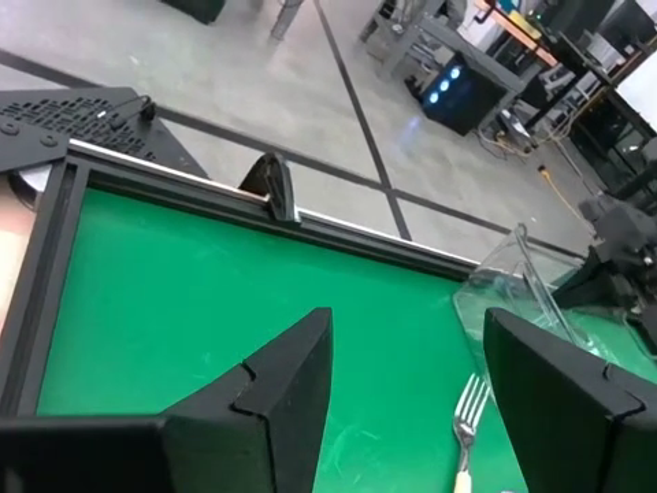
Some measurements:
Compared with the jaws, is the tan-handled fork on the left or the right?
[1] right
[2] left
[1] right
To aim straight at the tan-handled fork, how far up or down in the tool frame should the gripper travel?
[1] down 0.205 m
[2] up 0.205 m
[1] down 0.205 m
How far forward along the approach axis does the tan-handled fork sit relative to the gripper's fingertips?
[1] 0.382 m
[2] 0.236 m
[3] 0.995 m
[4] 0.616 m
[2] 0.236 m
